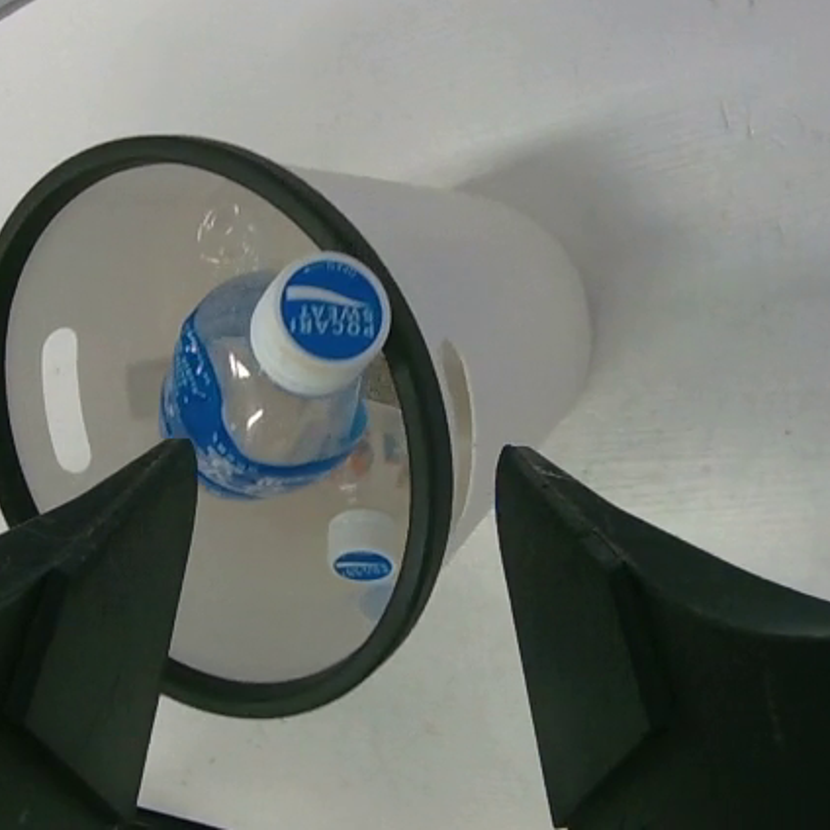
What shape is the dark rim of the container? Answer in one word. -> Round
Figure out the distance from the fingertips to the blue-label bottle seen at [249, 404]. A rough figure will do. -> approx. 62 millimetres
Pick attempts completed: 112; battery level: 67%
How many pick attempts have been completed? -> 112 pick attempts
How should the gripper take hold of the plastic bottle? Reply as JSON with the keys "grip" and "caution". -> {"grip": "close gently around the cap or neck and lift it out along the container's opening", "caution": "avoid squeezing the thin plastic body too hard or knocking the container's rim"}
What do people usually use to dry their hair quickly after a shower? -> A hair dryer
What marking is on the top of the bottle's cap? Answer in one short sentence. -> It has a blue circle with white lettering and a white curved stripe.
